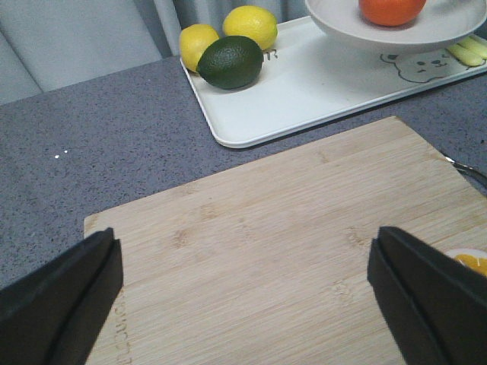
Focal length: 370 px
Input: Suppose you stand behind the camera facing the same way. Which shoulder, left or right, is the plate near (445, 20) farther from?
Output: Left.
Input: If arms enter from the left and right edges of the photo and the nearer arm always does the grasp, should the right arm take the plate near (445, 20)?
Output: Yes.
